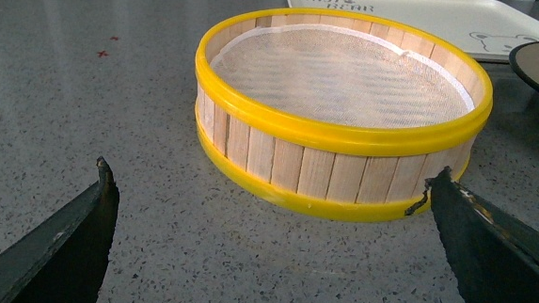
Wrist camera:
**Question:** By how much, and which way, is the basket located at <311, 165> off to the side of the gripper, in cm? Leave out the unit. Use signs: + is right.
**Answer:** 3.4

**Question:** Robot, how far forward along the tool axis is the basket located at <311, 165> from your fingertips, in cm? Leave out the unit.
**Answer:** 9.6

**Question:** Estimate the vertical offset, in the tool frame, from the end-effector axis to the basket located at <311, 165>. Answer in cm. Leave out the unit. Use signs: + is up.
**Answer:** -6.7

